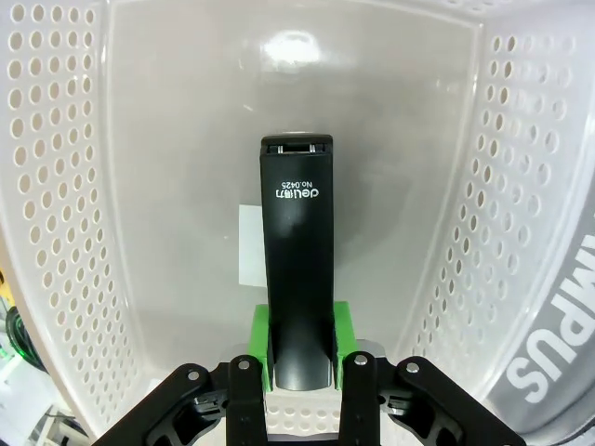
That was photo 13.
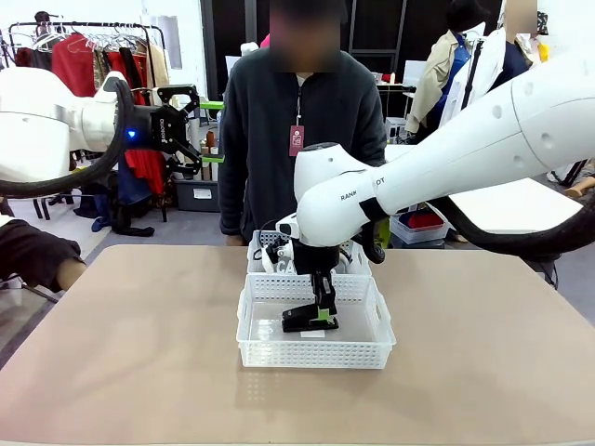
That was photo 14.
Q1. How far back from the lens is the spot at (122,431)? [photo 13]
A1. Roughly 0.070 m

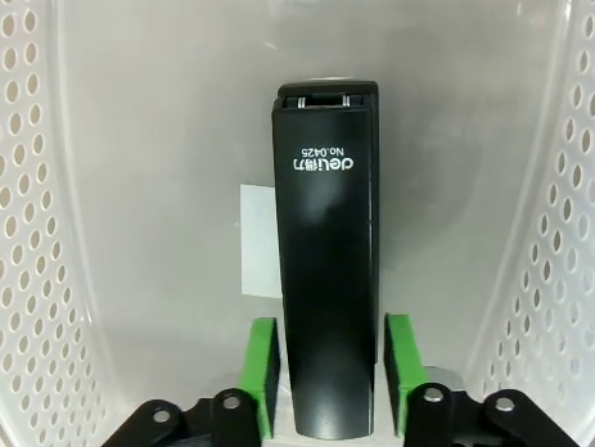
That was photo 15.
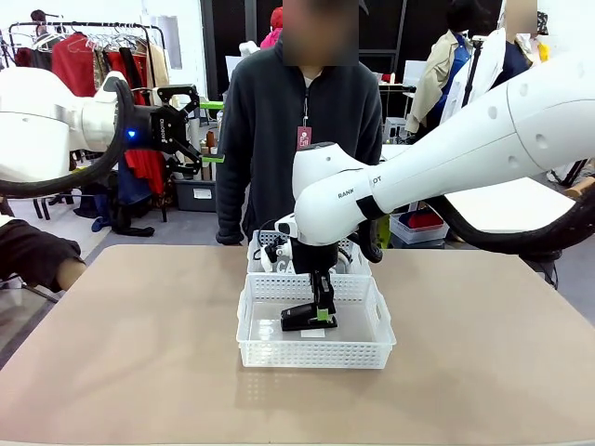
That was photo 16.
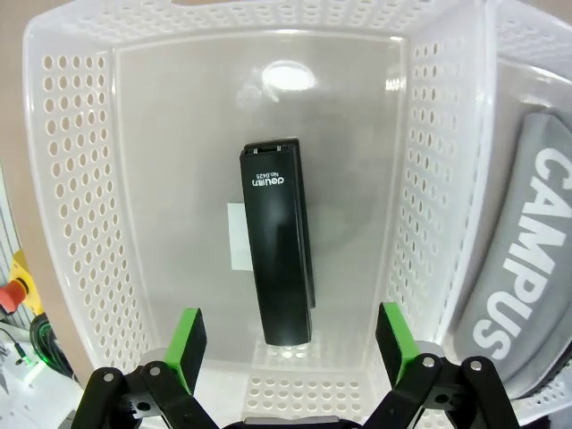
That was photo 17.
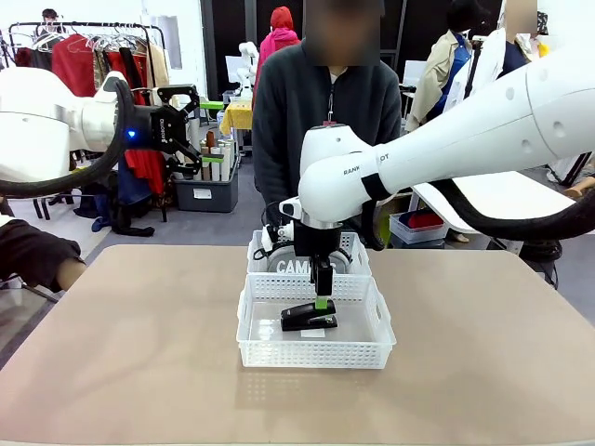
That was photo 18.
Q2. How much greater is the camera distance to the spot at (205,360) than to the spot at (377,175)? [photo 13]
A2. Roughly 0.063 m

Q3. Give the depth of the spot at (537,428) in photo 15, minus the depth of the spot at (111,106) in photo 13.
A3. -0.066 m

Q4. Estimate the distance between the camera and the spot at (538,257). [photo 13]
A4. Roughly 0.099 m

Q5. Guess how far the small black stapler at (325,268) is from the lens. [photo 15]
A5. Roughly 0.127 m

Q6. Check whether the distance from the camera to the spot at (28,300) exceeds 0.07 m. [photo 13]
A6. Yes

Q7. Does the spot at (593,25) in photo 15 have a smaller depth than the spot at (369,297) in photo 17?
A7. Yes

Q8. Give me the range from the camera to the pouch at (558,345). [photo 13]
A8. Roughly 0.156 m

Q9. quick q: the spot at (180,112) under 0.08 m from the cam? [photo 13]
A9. No

